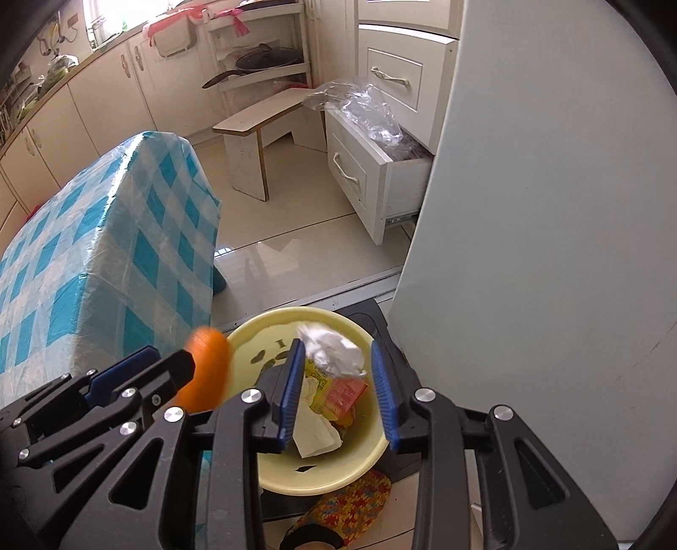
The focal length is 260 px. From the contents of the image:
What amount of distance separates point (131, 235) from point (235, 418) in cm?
27.1

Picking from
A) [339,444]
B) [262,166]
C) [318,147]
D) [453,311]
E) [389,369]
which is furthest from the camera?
[318,147]

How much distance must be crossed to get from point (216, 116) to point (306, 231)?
0.872m

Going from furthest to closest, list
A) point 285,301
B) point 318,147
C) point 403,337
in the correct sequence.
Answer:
point 318,147 > point 285,301 > point 403,337

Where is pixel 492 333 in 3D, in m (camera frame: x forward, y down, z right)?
(0.199, 0.043, 0.136)

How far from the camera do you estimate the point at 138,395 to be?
0.070m

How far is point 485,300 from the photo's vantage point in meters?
0.196

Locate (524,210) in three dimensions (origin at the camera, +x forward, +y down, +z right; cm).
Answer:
(12.9, -4.6, 11.7)

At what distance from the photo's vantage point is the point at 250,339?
0.315 m

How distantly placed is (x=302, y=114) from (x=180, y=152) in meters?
0.558

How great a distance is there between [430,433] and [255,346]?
0.307 m

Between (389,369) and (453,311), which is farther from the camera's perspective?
(453,311)

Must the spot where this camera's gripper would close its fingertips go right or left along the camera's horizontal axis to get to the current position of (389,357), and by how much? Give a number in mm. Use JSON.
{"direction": "right", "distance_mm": 19}

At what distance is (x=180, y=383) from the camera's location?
4.26 inches

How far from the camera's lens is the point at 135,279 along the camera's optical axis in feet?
0.708

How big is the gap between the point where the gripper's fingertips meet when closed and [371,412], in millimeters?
271

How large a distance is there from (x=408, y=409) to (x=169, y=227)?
420 mm

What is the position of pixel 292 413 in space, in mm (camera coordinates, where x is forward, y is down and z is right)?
(76, 42, -15)

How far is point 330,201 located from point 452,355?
2.000 ft

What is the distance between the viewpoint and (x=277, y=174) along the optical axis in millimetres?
856

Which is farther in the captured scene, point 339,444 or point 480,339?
point 339,444

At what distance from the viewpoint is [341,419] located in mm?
383

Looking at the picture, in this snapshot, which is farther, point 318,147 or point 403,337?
point 318,147

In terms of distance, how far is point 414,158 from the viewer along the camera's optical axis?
42.6 cm

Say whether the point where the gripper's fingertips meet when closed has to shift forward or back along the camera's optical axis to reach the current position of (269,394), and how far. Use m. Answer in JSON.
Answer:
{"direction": "back", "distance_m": 0.049}

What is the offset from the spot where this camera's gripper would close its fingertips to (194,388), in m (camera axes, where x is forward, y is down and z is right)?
(0.005, 0.028, -0.090)

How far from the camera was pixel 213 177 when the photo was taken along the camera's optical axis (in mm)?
885
